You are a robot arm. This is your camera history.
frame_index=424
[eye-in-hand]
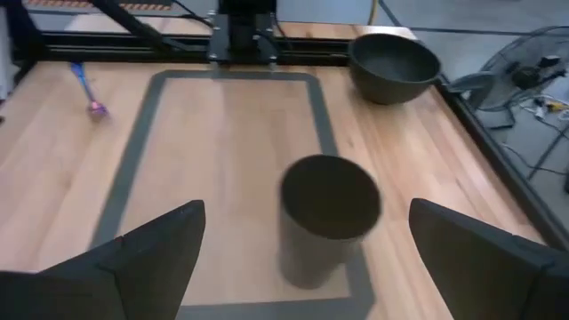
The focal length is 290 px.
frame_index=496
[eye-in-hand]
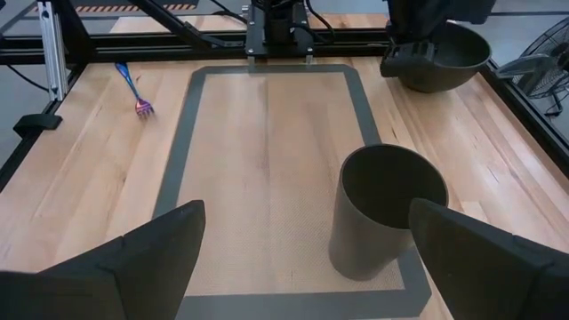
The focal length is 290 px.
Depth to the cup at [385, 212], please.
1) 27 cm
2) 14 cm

1) 27 cm

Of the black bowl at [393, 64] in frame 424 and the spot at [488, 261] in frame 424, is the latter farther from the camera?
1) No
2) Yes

1) No

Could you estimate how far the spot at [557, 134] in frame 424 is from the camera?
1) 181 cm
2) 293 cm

1) 181 cm

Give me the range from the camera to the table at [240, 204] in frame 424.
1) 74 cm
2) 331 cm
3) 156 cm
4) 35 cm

4) 35 cm

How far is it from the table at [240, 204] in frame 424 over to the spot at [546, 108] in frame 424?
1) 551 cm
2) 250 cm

2) 250 cm

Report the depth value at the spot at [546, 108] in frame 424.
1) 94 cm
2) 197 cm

2) 197 cm

